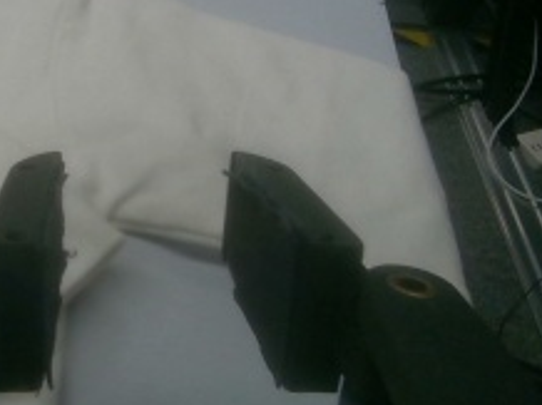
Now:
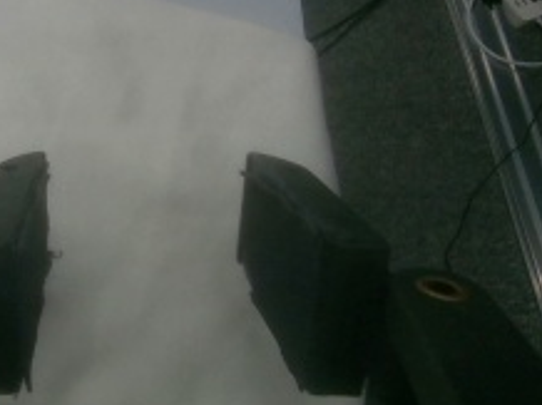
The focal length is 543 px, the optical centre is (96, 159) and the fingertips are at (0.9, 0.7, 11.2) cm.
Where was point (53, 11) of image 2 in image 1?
[234, 39]
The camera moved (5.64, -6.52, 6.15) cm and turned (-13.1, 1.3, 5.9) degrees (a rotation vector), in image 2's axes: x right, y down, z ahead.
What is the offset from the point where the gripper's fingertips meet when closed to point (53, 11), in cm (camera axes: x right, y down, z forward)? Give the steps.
Match in image 1: (234, 39)
Lens distortion: small
With the camera's turn undone = (234, 39) rotated by (13.1, -1.3, -5.9) degrees = (211, -114)
Shift in x = 211 - 53 = 158 px
Pixels from centre = 211 - 96 = 115 px
Depth = (focal length * move right - pixels from centre * move ahead) / shift = (543 * 5.64 - 115 * 6.15) / 158 = (3062.52 - 707.25) / 158 = 2355.27 / 158 = 14.9 cm
Right of the camera = (x - centre x) * depth / focal length = (53 - 96) * 14.9 / 543 = -1.2 cm
Down from the camera = (y - centre y) * depth / focal length = (11 - 159) * 14.9 / 543 = -4.1 cm
From the fingertips = (right, down, depth) - fingertips = (-1.2, -4.1, 14.9) - (0.9, 0.7, 11.2) = (-2.1, -4.8, 3.7) cm
Would the fingertips close on that exact spot? no
